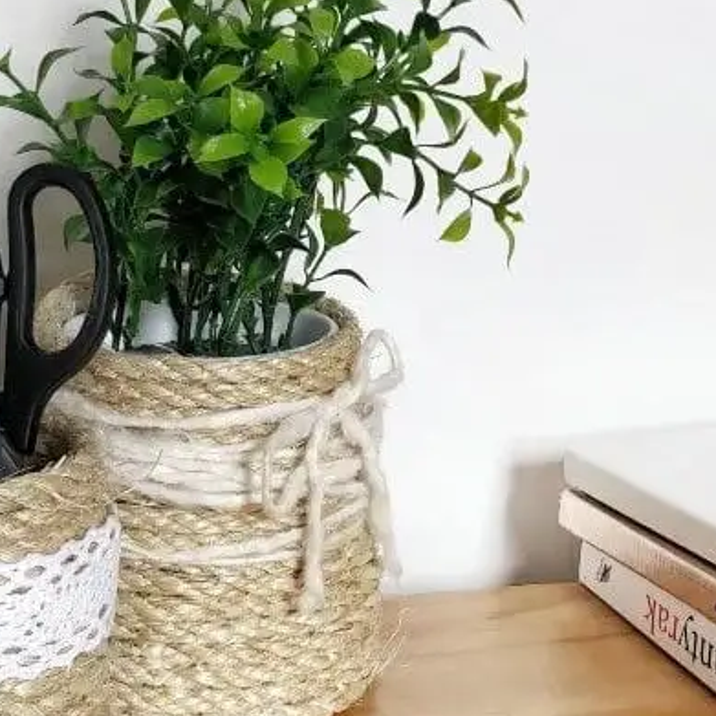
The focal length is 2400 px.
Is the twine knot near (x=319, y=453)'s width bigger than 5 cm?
no
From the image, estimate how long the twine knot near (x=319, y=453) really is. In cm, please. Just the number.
8.0
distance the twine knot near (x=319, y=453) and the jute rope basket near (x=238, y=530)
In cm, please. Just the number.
3.1
